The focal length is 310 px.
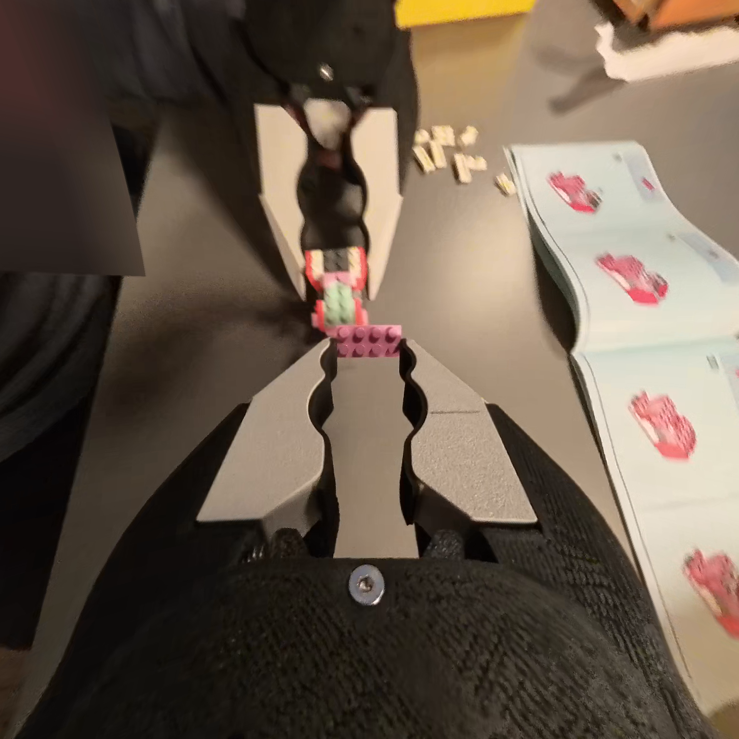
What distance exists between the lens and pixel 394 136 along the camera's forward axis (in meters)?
0.17

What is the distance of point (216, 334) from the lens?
20.9cm

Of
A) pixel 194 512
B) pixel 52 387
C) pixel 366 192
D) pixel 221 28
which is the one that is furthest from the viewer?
pixel 52 387

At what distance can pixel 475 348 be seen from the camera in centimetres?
21.6

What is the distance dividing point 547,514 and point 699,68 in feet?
1.67

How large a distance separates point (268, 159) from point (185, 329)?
119 mm

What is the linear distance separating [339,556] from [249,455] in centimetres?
13.0

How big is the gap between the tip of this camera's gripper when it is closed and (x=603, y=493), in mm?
176

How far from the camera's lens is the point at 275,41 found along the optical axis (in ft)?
0.49

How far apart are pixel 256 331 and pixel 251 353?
0.01m

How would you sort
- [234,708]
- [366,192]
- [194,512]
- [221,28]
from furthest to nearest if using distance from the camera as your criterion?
[221,28], [366,192], [194,512], [234,708]

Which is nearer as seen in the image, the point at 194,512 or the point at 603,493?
the point at 194,512

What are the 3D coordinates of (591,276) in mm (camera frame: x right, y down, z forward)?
(153, -64, 213)

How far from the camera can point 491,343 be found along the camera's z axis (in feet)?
0.71

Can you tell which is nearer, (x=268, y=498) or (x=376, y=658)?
(x=376, y=658)

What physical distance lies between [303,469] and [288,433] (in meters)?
0.01

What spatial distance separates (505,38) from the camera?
1.020 feet

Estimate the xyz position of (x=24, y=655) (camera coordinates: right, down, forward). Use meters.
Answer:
(-0.810, 0.672, 0.728)

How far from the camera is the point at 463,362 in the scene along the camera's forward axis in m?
0.21

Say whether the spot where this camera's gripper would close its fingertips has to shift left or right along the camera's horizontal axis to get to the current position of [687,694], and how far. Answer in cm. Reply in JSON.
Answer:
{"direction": "right", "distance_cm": 4.4}

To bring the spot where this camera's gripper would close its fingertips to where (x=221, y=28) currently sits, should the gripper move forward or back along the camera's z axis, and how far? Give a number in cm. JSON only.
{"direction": "forward", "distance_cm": 5.4}

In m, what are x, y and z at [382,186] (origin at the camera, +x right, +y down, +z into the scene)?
(0.007, -0.105, 0.178)

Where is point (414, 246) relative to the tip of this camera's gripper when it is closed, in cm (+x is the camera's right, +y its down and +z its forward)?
(3.5, -8.1, 8.4)

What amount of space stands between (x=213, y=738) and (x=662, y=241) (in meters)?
0.34

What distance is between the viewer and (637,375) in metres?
0.21

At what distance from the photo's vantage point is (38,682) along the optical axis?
0.15m

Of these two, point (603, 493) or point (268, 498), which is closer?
point (268, 498)
